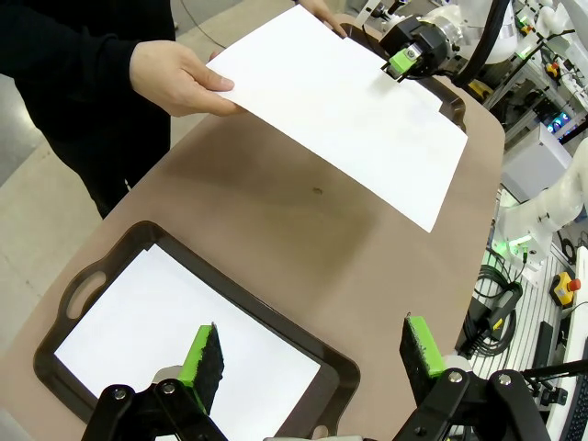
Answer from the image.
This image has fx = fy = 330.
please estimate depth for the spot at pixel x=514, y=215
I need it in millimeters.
~786mm

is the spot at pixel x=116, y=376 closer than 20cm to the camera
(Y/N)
N

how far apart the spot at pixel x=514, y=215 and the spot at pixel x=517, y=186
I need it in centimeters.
~146.2cm

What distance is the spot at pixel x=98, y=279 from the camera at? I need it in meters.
~0.410m

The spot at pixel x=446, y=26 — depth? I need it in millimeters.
~427mm

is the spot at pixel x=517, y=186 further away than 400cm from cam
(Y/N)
N

